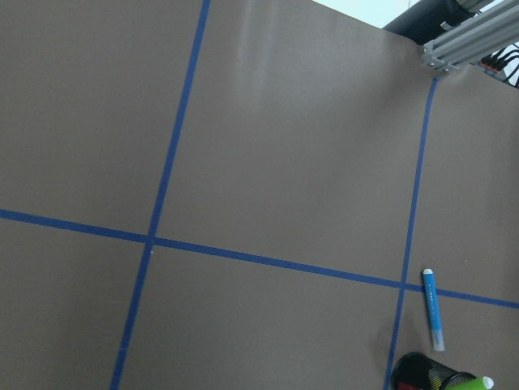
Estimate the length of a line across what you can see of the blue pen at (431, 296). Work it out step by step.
True size ≈ 13.8 cm
Endpoints: (427, 268), (439, 350)
Apparent size = √((439 − 427)² + (350 − 268)²) = 83 px
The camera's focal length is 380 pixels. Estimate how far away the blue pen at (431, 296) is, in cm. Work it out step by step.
Depth = focal length × true size / apparent size = 380 × 13.8 / 83 = 63.2 cm
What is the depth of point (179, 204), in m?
0.50
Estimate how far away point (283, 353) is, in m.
0.54
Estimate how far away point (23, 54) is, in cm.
44.8
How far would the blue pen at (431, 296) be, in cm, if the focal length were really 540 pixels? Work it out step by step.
Depth = focal length × true size / apparent size = 540 × 13.8 / 83 = 89.8 cm
